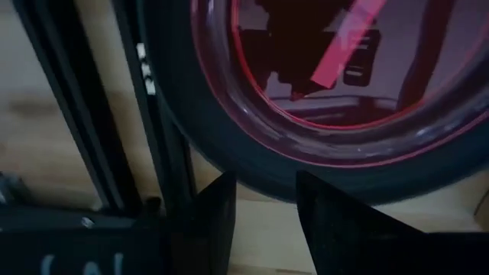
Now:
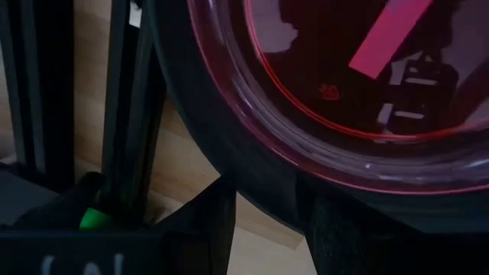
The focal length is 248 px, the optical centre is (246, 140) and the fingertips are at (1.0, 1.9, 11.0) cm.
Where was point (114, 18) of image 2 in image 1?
[137, 90]
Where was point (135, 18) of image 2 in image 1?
[151, 89]
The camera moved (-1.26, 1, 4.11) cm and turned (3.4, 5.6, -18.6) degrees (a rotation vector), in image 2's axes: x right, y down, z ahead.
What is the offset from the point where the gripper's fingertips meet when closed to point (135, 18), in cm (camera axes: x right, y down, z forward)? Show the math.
In image 1: (151, 89)
Lens distortion: small
Corrected for the turn = (151, 89) rotated by (-3.4, -5.6, 18.6) degrees = (144, 70)
Disparity in y = 70 - 18 = 52 px
Pixels from centre = 70 - 140 = -70 px
Depth = (focal length * move down - pixels from centre * move ahead) / disparity = (248 * 1 - (-70) * 4.11) / 52 = (248 - (-287.7)) / 52 = 535.7 / 52 = 10.3 cm
Right of the camera = (x - centre x) * depth / focal length = (135 - 246) * 10.3 / 248 = -4.6 cm
Down from the camera = (y - centre y) * depth / focal length = (18 - 140) * 10.3 / 248 = -5.1 cm
Offset = (right, down, depth) - fingertips = (-4.6, -5.1, 10.3) - (1.0, 1.9, 11.0) = (-5.6, -7.0, -0.7) cm
Between the fingers? no
